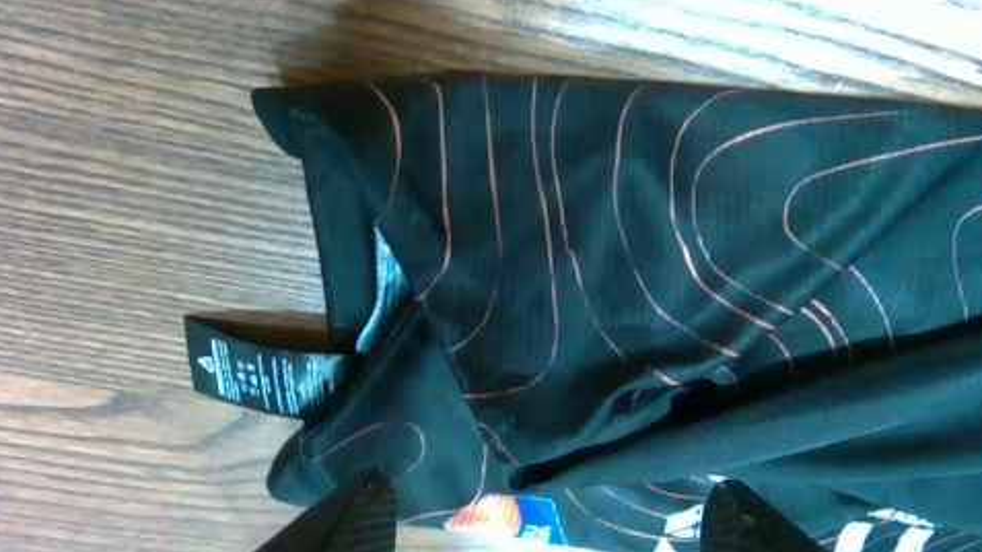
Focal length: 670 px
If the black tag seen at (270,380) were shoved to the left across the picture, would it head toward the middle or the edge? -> The edge.
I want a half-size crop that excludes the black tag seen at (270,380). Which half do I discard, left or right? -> Left.
